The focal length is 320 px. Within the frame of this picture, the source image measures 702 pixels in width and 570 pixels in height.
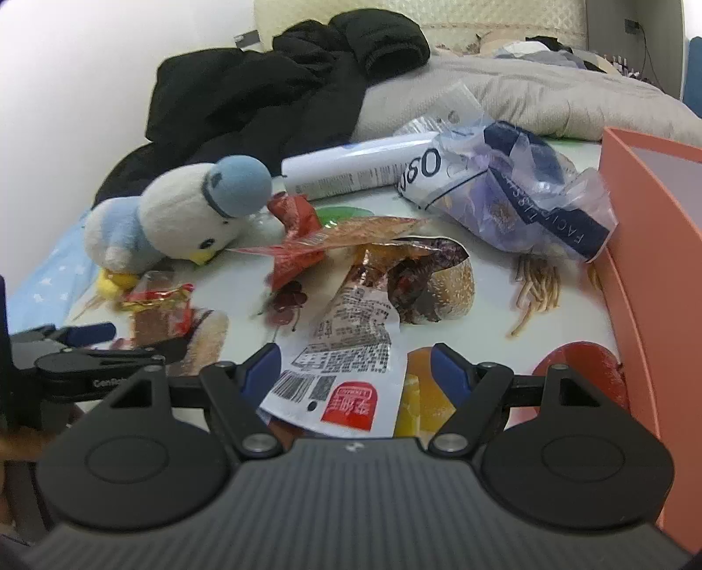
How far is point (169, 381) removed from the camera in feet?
0.252

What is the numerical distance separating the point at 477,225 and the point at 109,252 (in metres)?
0.372

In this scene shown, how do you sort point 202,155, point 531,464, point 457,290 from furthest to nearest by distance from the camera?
1. point 202,155
2. point 457,290
3. point 531,464

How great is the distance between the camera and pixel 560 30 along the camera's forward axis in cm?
108.4

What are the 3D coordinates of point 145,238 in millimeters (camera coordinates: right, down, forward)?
(-228, -34, 297)

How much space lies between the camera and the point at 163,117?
1.514ft

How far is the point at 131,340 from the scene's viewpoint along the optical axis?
0.273 meters

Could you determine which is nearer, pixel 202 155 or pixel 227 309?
pixel 227 309

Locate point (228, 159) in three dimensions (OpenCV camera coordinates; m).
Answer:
(-0.122, -0.106, 0.281)

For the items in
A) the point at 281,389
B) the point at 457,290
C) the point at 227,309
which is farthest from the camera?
the point at 227,309

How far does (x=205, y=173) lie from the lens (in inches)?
11.45

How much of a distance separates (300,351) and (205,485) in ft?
0.652

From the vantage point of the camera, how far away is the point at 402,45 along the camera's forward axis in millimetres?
457

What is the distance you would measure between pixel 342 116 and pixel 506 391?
0.489m

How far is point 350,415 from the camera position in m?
0.158

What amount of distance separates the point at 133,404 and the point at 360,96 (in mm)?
539

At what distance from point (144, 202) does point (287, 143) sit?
0.790ft

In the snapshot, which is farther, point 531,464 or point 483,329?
point 483,329

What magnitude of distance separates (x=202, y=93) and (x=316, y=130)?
0.220 metres

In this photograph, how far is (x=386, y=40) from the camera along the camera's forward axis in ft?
1.514

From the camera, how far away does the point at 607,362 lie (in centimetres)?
17.6

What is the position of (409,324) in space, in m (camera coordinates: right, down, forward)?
(0.040, 0.041, 0.240)

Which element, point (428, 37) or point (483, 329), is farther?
point (428, 37)
